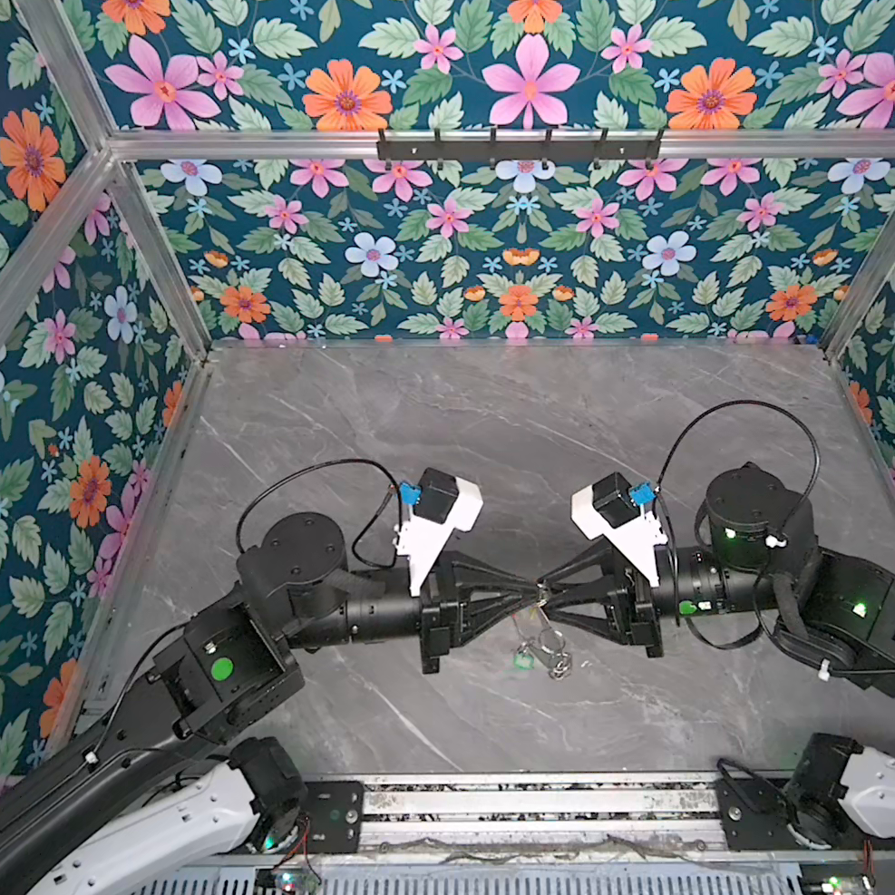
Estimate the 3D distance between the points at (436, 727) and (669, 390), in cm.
67.1
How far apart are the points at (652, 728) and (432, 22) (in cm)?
92.5
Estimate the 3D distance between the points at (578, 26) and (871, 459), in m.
0.84
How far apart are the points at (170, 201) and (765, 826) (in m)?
1.17
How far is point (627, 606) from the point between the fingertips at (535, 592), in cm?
7.6
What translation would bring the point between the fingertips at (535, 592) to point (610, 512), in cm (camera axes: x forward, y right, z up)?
-4.1, 5.5, 7.3
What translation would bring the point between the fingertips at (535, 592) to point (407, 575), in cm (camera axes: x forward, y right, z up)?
-3.5, -10.3, 2.3
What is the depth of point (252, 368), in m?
1.21
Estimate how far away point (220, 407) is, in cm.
115.8
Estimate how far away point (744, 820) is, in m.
0.75
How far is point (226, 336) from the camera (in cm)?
125.9
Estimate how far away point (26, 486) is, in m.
0.83
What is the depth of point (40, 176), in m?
0.84
